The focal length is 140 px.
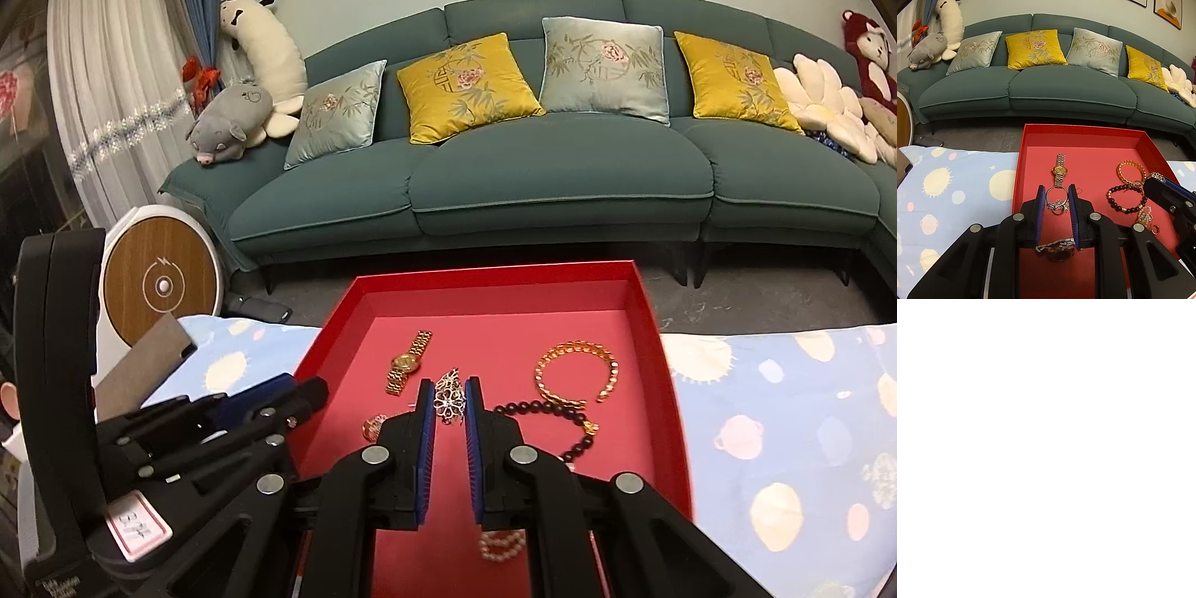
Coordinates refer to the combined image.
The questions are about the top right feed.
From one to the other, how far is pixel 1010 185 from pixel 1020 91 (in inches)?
22.03

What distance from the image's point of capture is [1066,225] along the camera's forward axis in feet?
0.514

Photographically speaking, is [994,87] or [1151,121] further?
[1151,121]

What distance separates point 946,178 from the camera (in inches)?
7.65

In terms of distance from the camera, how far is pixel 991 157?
9.21 inches

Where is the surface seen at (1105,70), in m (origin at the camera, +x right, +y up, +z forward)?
(0.414, 0.580, 0.856)

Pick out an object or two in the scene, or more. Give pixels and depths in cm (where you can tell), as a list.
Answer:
- gold watch (1060, 171): 20.9 cm
- green sofa (1057, 92): 63.8 cm
- pearl strand (1144, 213)
- gold bangle (1130, 171)
- silver ring (1056, 198)
- dark bead bracelet (1125, 198)

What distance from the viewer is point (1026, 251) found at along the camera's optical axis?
0.129m

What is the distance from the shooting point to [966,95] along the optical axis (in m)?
0.633

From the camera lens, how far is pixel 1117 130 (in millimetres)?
238

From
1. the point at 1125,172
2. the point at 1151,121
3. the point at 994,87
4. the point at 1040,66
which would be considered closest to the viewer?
the point at 1125,172

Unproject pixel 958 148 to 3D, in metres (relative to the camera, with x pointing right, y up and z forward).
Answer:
(-0.573, 0.010, 0.796)

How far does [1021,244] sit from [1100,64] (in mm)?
1096

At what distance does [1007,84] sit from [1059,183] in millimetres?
627

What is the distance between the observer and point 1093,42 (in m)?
0.800

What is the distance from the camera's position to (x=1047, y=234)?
0.484 feet

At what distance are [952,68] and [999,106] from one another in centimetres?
66.5

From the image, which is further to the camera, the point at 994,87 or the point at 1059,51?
the point at 1059,51
